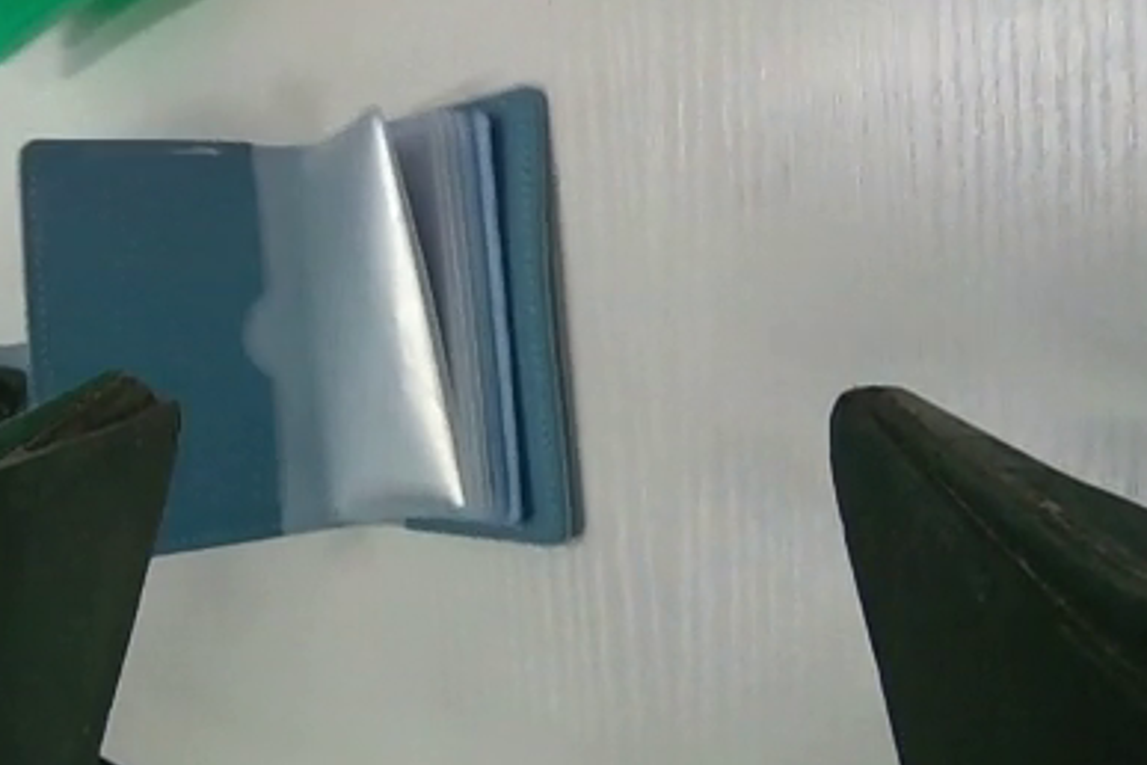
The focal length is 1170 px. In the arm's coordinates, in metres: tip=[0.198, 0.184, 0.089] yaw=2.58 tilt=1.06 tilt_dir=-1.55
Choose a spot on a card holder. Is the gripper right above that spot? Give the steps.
Card holder: at (336, 300)
Where the gripper would land: (844, 347)
Error right in the picture ≈ -0.138 m
Error up in the picture ≈ -0.001 m
Picture right, in the arm's axes = (cos(yaw), sin(yaw)) = (cos(2.58), sin(2.58)) = (-0.846, 0.533)
Picture up, in the arm's axes = (-sin(yaw), cos(yaw)) = (-0.533, -0.846)
Move = error right × picture right + error up × picture up = -0.138 × (-0.846, 0.533) + (-0.001) × (-0.533, -0.846) = (0.117, -0.073) m
New position = tip + move = (0.198, 0.184) + (0.117, -0.073) = (0.315, 0.111) m
Distance to move = √(0.117² + (-0.073)²) = 0.138 m
Lined up (within 0.02 m)? 0.138 ≥ 0.02, so no
